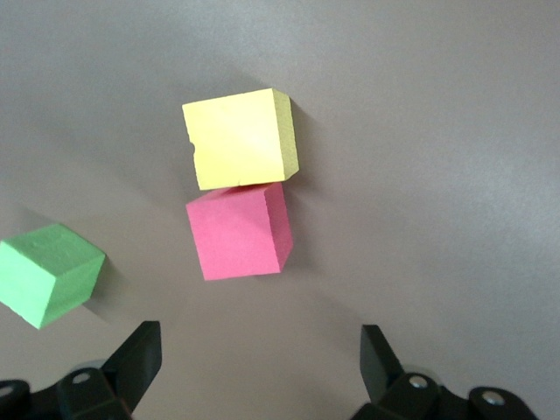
Input: From where this photo was taken, how far away is the green cube (meters)?
Output: 0.28 m.
Input: Does this frame include the pink-red block? (yes/no)
Output: Yes.
Input: Locate the yellow block and estimate the distance from the camera (meters).
Output: (241, 138), 0.22 m
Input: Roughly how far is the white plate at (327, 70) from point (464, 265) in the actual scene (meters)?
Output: Not visible.
